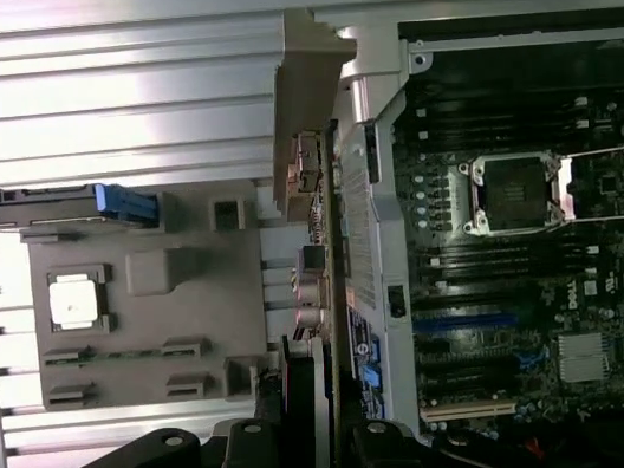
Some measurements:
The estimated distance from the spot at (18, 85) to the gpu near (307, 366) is 0.456 m.
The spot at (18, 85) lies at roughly 0.436 m from the camera.
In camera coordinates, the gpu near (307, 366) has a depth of 0.127 m.
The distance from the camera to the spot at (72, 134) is 0.438 m.
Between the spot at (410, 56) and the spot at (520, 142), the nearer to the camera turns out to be the spot at (410, 56).
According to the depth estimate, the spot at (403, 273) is 0.287 m from the camera.
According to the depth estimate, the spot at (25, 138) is 0.435 m from the camera.
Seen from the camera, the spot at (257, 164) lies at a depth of 0.450 m.
